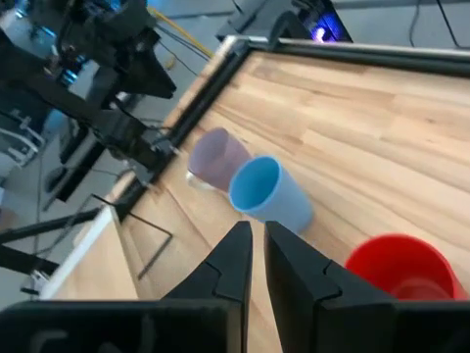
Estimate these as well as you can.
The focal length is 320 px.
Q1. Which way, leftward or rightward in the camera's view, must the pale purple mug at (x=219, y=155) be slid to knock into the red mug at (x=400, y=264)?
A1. rightward

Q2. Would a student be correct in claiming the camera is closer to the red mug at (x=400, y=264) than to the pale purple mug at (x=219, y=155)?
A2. yes

